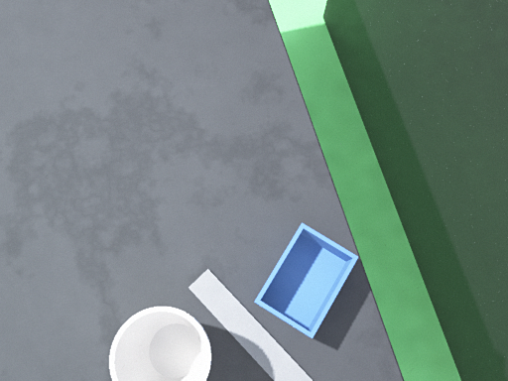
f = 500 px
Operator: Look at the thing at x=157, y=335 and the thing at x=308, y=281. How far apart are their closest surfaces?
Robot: 5 centimeters
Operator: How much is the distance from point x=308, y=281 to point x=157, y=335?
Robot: 17 centimeters
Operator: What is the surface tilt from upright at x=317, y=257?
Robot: 90 deg
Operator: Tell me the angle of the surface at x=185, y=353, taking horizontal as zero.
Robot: 0 deg
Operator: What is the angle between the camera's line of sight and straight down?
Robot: 14 deg
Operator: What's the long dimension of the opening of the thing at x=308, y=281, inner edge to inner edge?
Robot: 8 centimeters
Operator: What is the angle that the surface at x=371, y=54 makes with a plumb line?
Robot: 0 deg
